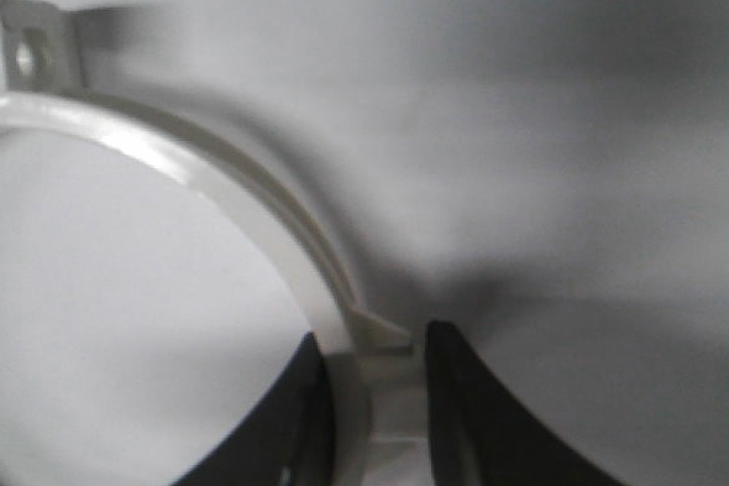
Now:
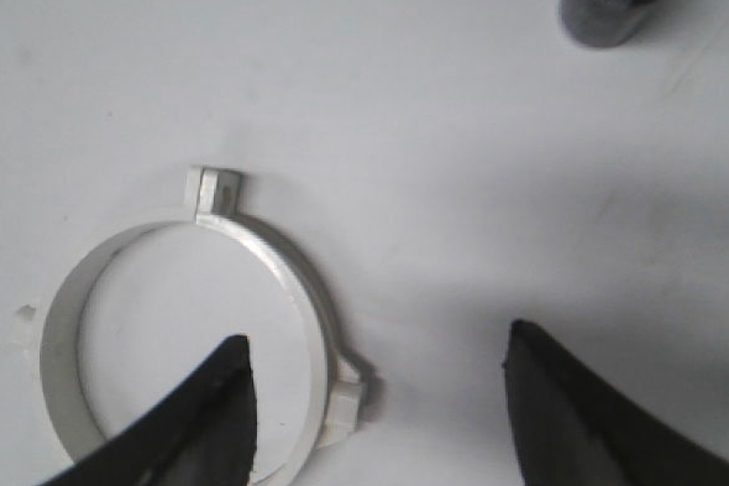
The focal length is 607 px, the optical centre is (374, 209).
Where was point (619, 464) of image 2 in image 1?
on the gripper
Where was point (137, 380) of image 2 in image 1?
[35, 405]
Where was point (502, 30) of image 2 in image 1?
out of view
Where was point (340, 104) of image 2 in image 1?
out of view
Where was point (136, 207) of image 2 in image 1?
out of view
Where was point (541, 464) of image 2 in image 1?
on the gripper
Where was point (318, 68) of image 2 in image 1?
out of view
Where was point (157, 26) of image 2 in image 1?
out of view
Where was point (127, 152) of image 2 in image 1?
out of view
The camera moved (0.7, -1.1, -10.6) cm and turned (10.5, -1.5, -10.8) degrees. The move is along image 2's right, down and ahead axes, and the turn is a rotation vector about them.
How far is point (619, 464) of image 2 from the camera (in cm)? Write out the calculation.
Same point in image 1: it moves with the camera, so can't triangulate
Estimated depth: about 6.9 cm
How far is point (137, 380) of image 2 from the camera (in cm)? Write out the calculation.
Same point in image 1: (35, 405)
Lens distortion: small
Corrected for the turn = (35, 405) rotated by (-10.5, 1.5, 10.8) degrees = (-10, 460)
Shift in x = -10 - 137 = -147 px
Pixels from centre = -10 - 374 = -384 px
Depth = (focal length * move right - pixels from centre * move ahead) / shift = (607 * 0.7 - (-384) * (-10.6)) / (-147) = (424.9 - 4070.4) / (-147) = -3645.5 / (-147) = 24.8 cm
